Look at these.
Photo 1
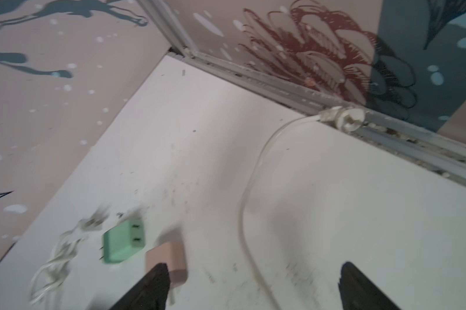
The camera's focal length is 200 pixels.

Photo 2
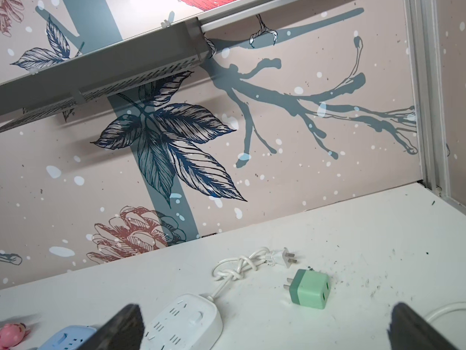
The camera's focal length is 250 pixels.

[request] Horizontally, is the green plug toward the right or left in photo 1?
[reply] left
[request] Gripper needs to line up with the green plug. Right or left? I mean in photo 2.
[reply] right
